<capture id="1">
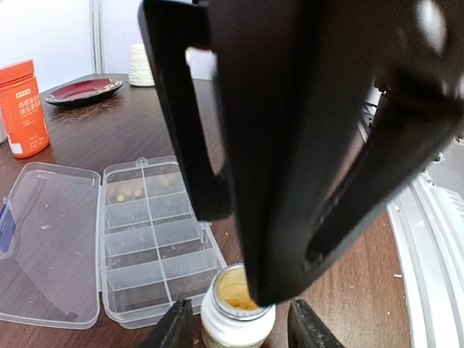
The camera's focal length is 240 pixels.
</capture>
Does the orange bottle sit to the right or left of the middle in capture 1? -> left
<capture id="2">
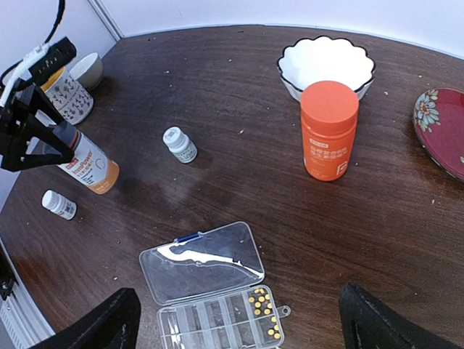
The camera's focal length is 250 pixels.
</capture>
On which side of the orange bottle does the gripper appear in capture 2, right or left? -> left
